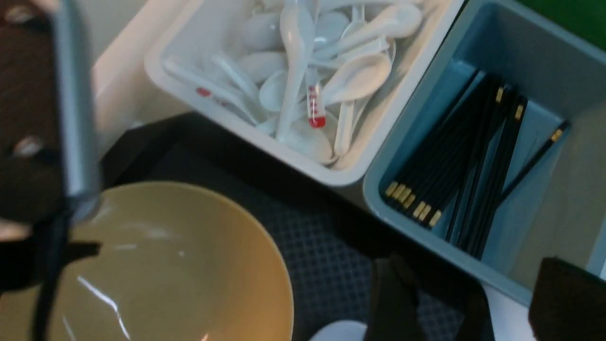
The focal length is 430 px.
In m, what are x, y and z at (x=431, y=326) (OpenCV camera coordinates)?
(0.125, 0.156, 0.454)

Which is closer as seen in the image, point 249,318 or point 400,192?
point 249,318

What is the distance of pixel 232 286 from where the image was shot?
39.5cm

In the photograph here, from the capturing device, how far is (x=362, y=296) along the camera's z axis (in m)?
0.452

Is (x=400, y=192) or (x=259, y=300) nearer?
(x=259, y=300)

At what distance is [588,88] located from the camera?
0.494m

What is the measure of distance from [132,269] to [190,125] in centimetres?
16.1

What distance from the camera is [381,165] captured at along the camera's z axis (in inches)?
15.85

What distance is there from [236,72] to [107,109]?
0.129 m

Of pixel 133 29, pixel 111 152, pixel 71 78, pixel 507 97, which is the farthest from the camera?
pixel 507 97

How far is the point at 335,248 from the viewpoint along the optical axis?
1.514 ft

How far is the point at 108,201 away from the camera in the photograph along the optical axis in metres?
0.360

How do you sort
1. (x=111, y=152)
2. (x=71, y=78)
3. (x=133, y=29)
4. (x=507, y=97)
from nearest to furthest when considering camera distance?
(x=71, y=78) < (x=133, y=29) < (x=111, y=152) < (x=507, y=97)

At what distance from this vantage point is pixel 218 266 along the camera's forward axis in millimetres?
400

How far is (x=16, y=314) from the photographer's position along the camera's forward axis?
353mm

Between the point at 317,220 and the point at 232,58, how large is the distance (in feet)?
0.651

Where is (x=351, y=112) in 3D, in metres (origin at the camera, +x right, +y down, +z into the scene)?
(0.041, -0.070, 0.450)

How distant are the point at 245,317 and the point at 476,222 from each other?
274 millimetres

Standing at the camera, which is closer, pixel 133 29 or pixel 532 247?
pixel 133 29

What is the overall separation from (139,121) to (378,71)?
259 mm

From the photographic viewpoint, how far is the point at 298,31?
1.461 feet

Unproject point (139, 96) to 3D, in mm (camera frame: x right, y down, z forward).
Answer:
(-172, -82, 430)

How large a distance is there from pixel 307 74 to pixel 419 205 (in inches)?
7.47
